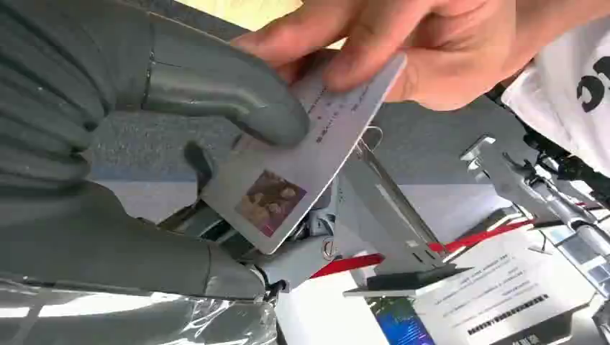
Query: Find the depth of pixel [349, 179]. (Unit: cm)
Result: 136.7 centimeters, roughly.
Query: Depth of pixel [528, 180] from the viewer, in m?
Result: 1.754 meters, roughly.
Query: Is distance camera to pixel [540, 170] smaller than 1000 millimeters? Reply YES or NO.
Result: NO.
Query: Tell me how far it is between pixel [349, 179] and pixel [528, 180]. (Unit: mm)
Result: I'd say 1140 millimeters.
